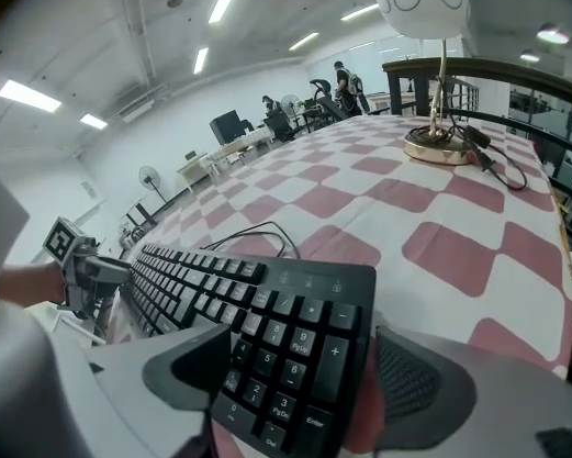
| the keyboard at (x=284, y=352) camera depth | 90 millimetres |
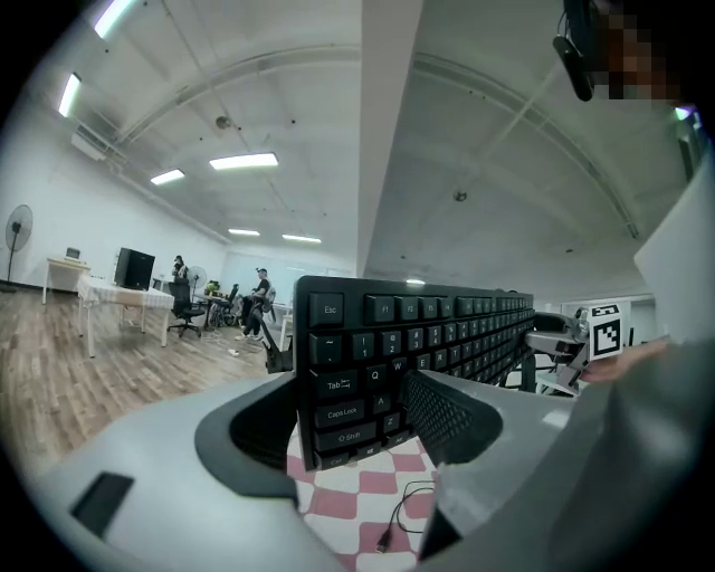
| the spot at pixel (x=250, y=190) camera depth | 3878 millimetres |
